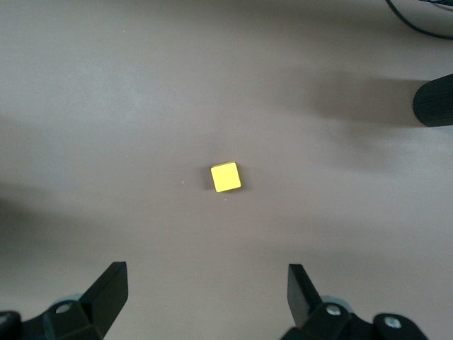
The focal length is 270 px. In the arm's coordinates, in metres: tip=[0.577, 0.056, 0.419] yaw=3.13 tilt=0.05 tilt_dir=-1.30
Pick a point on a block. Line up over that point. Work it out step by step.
Block: pixel (226, 177)
Where the gripper would land: (223, 189)
Offset right in the image ≈ 0.006 m
Offset up in the image ≈ 0.022 m
Image right, in the arm's axes = (cos(yaw), sin(yaw)) = (cos(3.13), sin(3.13)) = (-1.000, 0.012)
Image up, in the arm's axes = (-sin(yaw), cos(yaw)) = (-0.012, -1.000)
Move = offset right · image right + offset up · image up = 0.006 · (-1.000, 0.012) + 0.022 · (-0.012, -1.000) = (-0.006, -0.022) m
New position = tip + move = (0.577, 0.056) + (-0.006, -0.022) = (0.571, 0.034) m
Distance to move = √((-0.006)² + (-0.022)²) = 0.023 m
Lined up before moving (within 0.02 m)? 0.023 ≥ 0.02, so no
